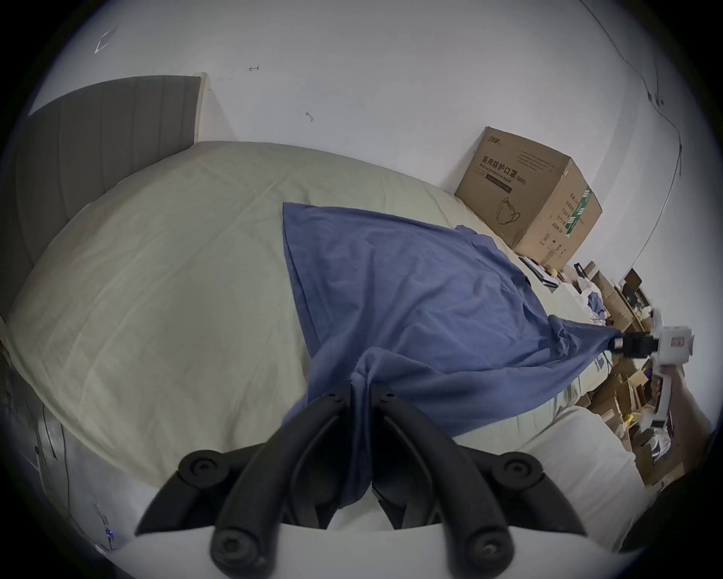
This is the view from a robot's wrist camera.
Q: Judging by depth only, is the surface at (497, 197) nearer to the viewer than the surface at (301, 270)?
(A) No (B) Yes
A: (A) No
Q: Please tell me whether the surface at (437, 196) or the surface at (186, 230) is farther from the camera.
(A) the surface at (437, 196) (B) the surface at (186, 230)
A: (A) the surface at (437, 196)
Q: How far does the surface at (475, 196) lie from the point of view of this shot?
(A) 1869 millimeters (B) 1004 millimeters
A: (B) 1004 millimeters
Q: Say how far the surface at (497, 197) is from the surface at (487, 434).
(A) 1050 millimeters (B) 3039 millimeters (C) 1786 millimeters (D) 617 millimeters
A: (A) 1050 millimeters
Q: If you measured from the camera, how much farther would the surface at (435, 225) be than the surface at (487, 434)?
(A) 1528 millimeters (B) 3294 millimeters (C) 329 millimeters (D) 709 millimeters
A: (C) 329 millimeters
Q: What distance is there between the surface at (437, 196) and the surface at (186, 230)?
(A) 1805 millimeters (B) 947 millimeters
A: (B) 947 millimeters
